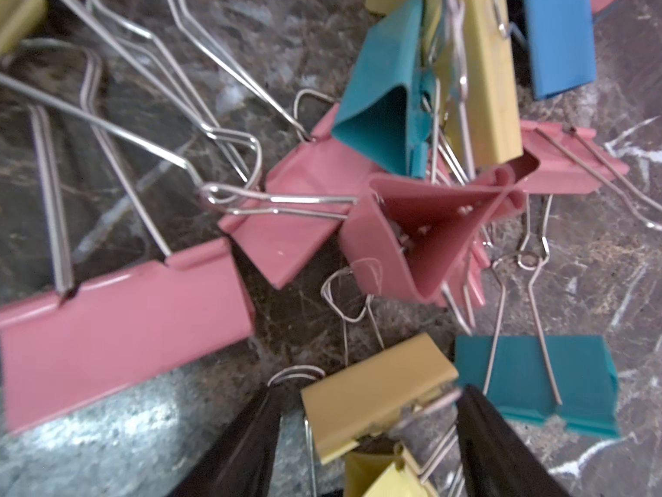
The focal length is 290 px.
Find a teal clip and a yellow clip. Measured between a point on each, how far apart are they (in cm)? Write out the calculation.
Teal clip: at (600, 387), depth: about 8.2 cm
Yellow clip: at (355, 403), depth: about 9.0 cm
Gap across the image: about 7.0 cm
Depth gap = 9.0 - 8.2 = 0.8 cm
Total distance = sqrt(gap across the image^2 + depth gap^2) = sqrt(7.0^2 + 0.8^2) = 7.0 cm
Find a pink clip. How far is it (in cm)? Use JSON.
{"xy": [323, 168], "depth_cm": 8.3}
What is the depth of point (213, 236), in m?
0.088
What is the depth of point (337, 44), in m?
0.095
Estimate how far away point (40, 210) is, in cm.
7.4
